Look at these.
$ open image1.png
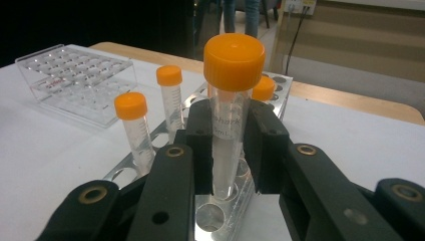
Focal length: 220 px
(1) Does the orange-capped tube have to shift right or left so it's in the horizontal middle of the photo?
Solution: Right
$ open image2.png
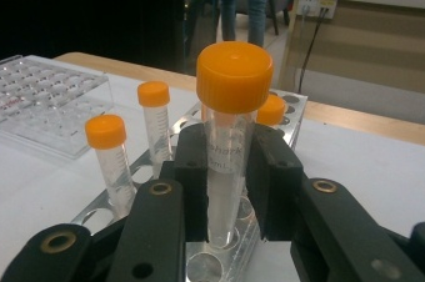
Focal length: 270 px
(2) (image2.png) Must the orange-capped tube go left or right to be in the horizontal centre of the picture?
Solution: Right
